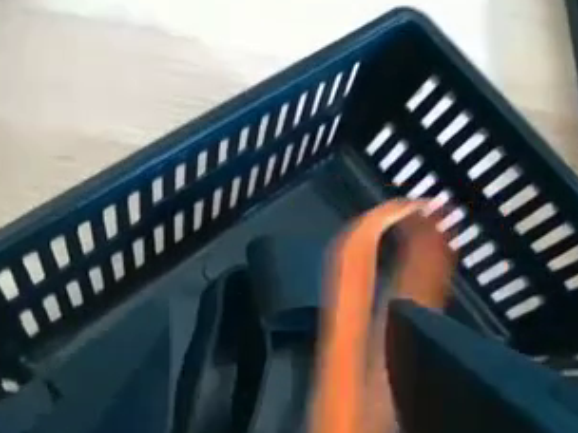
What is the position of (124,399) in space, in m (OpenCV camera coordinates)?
(-0.019, 0.021, 0.071)

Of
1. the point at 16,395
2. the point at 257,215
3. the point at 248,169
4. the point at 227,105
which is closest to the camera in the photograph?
the point at 16,395

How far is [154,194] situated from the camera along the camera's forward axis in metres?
0.150

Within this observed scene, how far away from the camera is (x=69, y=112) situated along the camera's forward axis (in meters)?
0.195

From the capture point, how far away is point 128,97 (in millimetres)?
203

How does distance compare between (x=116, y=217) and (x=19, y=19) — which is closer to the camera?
(x=116, y=217)

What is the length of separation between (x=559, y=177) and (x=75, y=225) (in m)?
0.126

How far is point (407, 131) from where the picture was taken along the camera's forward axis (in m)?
0.196

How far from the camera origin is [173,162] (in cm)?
14.6

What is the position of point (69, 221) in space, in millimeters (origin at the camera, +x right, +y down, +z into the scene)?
(-49, 1, 132)

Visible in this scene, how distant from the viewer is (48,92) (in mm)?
196

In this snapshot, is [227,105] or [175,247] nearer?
[227,105]

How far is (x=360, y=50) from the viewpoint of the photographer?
17.2 cm

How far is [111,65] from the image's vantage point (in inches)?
8.13

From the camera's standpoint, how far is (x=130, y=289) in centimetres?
17.4

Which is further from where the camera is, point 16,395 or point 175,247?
point 175,247

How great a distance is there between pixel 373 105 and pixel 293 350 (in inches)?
3.19

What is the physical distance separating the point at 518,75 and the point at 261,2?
0.107 m

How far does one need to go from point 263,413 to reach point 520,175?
0.318 ft

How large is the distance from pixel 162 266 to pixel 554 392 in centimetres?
12.3

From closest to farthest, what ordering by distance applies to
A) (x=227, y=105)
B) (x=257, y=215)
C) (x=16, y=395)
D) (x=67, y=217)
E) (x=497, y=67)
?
(x=16, y=395), (x=67, y=217), (x=227, y=105), (x=257, y=215), (x=497, y=67)

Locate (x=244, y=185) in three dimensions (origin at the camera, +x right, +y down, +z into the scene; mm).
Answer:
(-14, -9, 181)

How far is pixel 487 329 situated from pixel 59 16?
0.583ft
